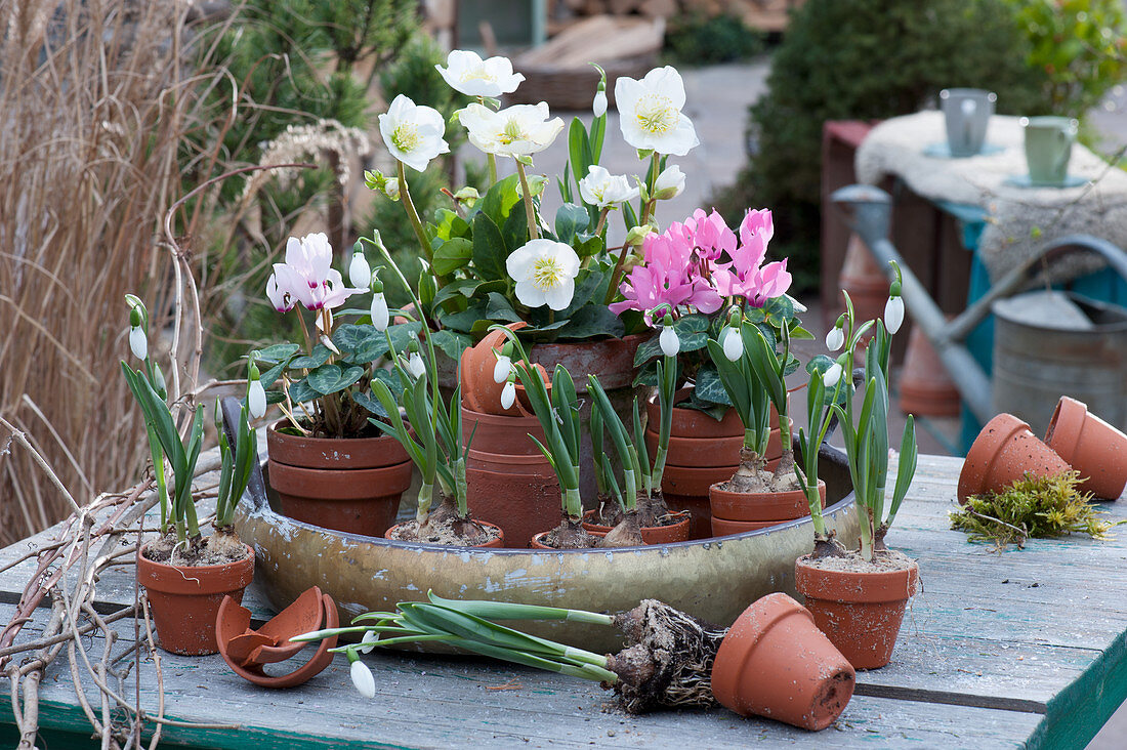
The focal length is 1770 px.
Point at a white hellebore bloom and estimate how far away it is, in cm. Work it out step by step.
Location: (510, 129)
Endpoints: (462, 124), (562, 129)
Span in the image = sqrt((562 - 462)**2 + (129 - 124)**2) = 100 px
Actual span ~ 6.3 cm
Distance = focal length * actual span / span in the image = 1770 * 6.3 / 100 = 111.5 cm
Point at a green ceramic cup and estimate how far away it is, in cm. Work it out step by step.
Location: (1048, 148)
Endpoints: (1046, 186), (1050, 118)
Span in the image = sqrt((1050 - 1046)**2 + (186 - 118)**2) = 68 px
Actual span ~ 10.5 cm
Distance = focal length * actual span / span in the image = 1770 * 10.5 / 68 = 273.3 cm
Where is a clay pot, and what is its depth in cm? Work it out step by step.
Location: (782, 667)
Endpoints: (728, 633), (844, 706)
Span in the image = sqrt((844 - 728)**2 + (706 - 633)**2) = 137 px
Actual span ~ 7.5 cm
Distance = focal length * actual span / span in the image = 1770 * 7.5 / 137 = 96.9 cm
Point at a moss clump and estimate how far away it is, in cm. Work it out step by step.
Location: (1032, 512)
Endpoints: (951, 518), (1102, 511)
Span in the image = sqrt((1102 - 951)**2 + (518 - 511)**2) = 151 px
Actual span ~ 10.9 cm
Distance = focal length * actual span / span in the image = 1770 * 10.9 / 151 = 127.8 cm
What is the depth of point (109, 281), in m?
1.659
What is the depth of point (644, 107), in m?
1.125
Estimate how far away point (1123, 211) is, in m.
2.628
